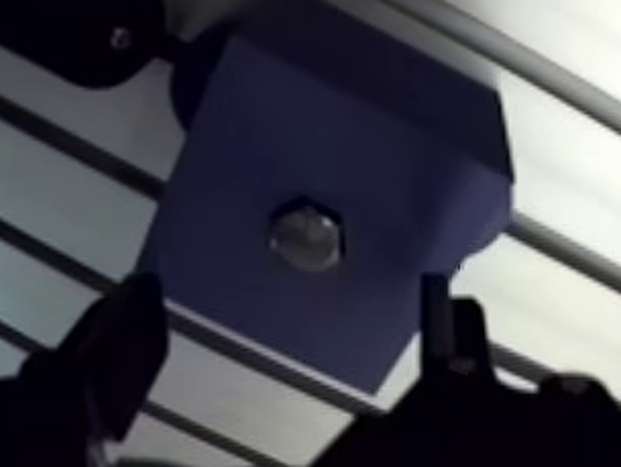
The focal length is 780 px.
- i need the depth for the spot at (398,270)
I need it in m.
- 0.19 meters
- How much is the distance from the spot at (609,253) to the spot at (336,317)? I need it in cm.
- 11 centimeters
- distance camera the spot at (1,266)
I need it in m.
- 0.31 meters
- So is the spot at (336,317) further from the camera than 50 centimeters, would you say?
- no
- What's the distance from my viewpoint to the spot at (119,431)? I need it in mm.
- 151 millimeters
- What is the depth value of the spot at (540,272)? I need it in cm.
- 26 centimeters
